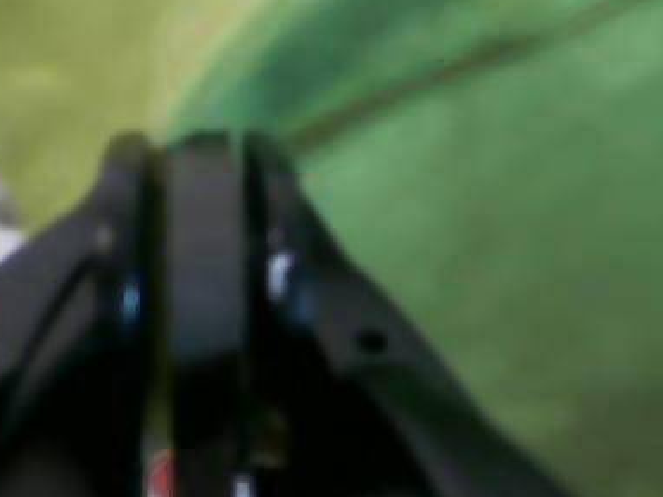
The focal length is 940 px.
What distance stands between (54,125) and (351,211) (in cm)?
5.9

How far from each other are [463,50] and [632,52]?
30 mm

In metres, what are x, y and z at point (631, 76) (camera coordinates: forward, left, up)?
(0.176, -0.052, 0.030)

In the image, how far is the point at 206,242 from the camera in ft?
0.324

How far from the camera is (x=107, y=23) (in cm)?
16.8

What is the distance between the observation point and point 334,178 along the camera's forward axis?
0.176 meters

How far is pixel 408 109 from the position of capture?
173mm

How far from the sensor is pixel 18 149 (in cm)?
17.8

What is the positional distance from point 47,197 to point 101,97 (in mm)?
25

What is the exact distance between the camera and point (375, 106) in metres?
0.172

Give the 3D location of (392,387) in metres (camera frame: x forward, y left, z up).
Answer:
(0.082, -0.005, -0.012)

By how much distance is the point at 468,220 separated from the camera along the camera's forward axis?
0.588 ft

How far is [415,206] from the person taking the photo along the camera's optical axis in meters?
0.178

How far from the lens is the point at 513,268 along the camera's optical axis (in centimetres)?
18.1

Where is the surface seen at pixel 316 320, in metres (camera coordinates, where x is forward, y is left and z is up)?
(0.090, 0.002, -0.007)
